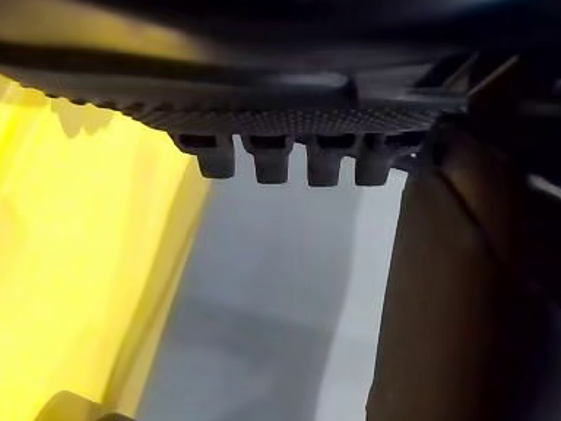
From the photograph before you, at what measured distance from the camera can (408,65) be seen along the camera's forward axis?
5.3cm

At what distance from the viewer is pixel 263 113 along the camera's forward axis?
73 mm

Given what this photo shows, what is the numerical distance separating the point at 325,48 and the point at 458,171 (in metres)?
0.02

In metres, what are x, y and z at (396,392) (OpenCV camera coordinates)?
(0.018, 0.028, 0.067)

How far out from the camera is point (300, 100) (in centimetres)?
6.4

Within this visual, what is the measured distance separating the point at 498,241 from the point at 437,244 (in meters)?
0.01

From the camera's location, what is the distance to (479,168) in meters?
0.05

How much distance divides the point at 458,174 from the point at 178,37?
37 millimetres

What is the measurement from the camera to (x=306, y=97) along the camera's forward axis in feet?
0.20

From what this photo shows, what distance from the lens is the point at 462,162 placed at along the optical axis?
0.05 meters

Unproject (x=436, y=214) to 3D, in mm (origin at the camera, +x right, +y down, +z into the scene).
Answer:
(21, 1, 58)

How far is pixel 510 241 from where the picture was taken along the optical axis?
0.04 meters

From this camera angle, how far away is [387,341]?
0.233 feet

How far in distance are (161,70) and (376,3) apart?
0.090ft

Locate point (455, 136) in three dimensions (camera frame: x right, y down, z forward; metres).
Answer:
(0.022, -0.009, 0.054)

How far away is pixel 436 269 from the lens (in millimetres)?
57

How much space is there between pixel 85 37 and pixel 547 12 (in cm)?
5.2
